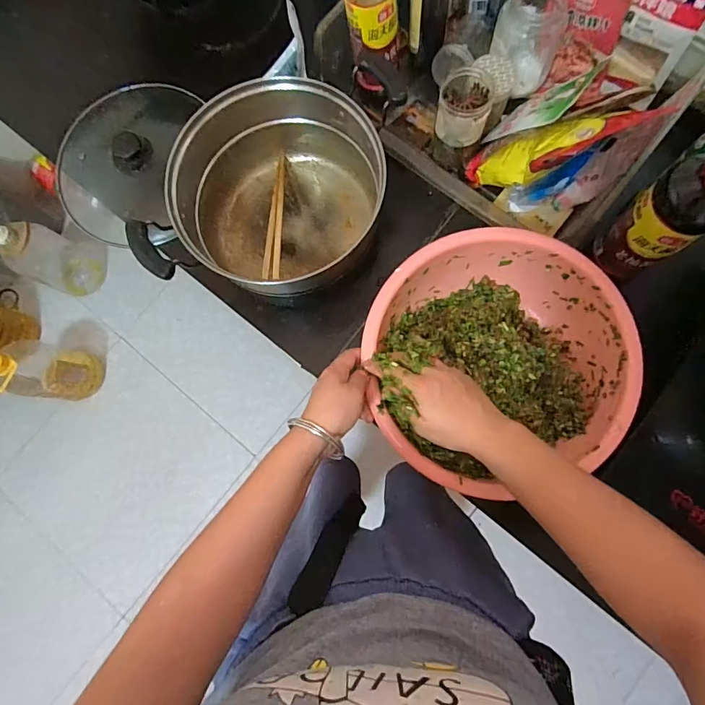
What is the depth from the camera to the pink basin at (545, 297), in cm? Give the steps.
Edge pixels: (361, 356), (643, 358)
Real size across the view ≈ 33.3 cm
Size in the image = sqrt((643 - 361)^2 + (358 - 356)^2) = 282 px
Focal length ≈ 440 px
Distance = focal length * real size / size in the image = 440 * 33.3 / 282 = 52.0 cm
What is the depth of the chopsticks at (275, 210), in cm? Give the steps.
Edge pixels: (280, 158), (271, 280)
Real size across the view ≈ 15.7 cm
Size in the image = sqrt((280 - 271)^2 + (280 - 158)^2) = 122 px
Distance = focal length * real size / size in the image = 440 * 15.7 / 122 = 56.6 cm
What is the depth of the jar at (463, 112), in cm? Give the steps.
Edge pixels: (471, 65), (459, 148)
Real size across the view ≈ 10.4 cm
Size in the image = sqrt((471 - 459)^2 + (148 - 65)^2) = 84 px
Distance = focal length * real size / size in the image = 440 * 10.4 / 84 = 54.5 cm
